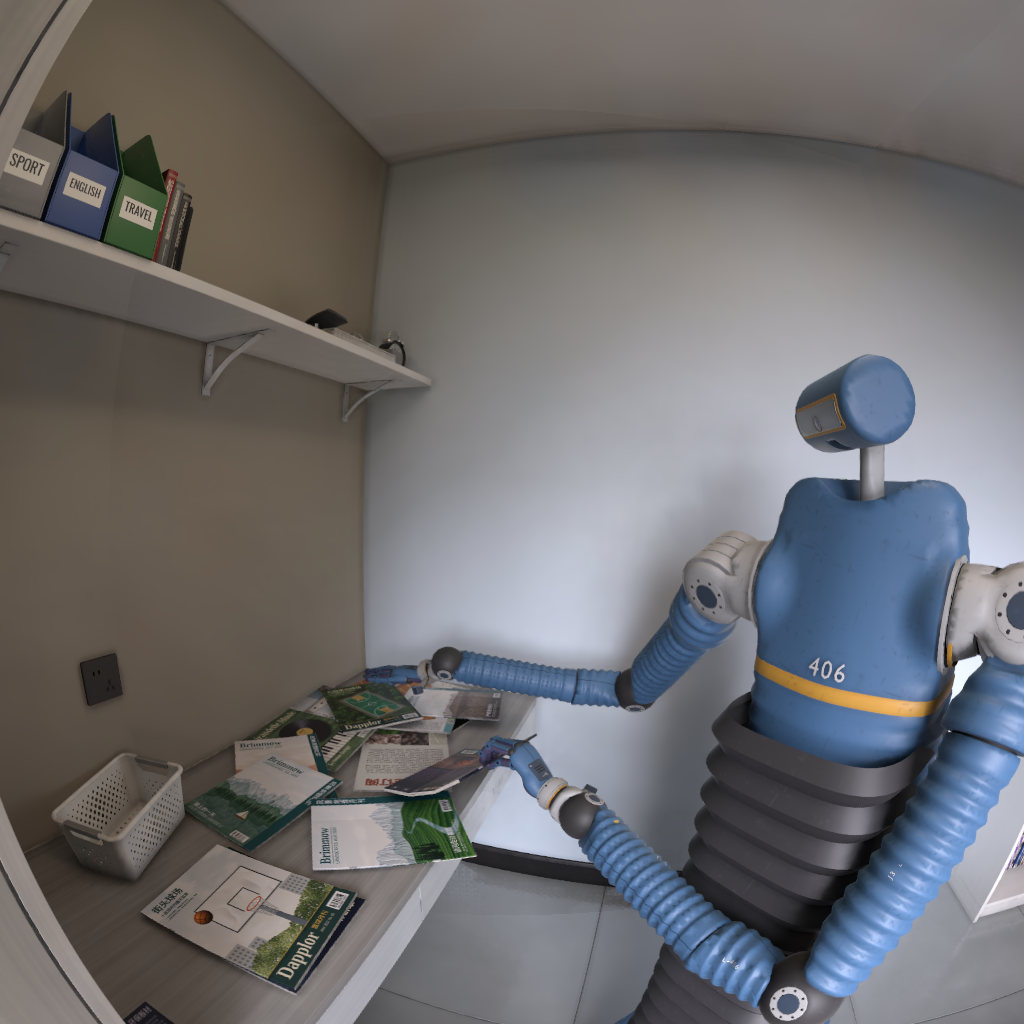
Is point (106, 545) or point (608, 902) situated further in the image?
point (608, 902)

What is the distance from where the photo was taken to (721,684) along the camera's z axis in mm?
1364

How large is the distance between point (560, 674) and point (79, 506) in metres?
1.12

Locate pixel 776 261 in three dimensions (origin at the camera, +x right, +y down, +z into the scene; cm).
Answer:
(78.6, -74.4, 126.0)

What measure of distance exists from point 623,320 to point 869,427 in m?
1.00

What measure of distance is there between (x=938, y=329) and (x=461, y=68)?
1.62 metres

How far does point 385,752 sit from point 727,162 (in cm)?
195.9

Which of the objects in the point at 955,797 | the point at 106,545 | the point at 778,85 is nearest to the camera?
the point at 955,797

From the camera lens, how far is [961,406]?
1115mm

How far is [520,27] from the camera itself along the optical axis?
910 millimetres

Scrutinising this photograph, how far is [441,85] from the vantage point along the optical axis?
1153mm

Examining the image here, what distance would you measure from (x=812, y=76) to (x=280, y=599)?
6.901 feet

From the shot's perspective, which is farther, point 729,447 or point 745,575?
point 729,447

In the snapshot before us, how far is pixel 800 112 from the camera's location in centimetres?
107.2

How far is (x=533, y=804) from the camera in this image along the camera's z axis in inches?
60.55

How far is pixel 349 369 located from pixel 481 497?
1.775ft

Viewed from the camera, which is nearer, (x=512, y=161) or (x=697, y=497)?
(x=697, y=497)

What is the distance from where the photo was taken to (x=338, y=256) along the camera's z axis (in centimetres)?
138.8

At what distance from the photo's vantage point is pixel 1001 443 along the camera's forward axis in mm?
1074

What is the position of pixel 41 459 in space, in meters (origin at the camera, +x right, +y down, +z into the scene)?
(-0.786, -0.088, 0.599)

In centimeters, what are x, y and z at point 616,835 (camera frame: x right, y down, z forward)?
(16.3, 50.4, 68.0)

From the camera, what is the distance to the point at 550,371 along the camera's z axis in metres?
1.47

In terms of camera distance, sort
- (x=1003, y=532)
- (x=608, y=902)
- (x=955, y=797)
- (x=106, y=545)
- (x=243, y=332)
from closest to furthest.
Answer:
(x=955, y=797)
(x=106, y=545)
(x=243, y=332)
(x=1003, y=532)
(x=608, y=902)
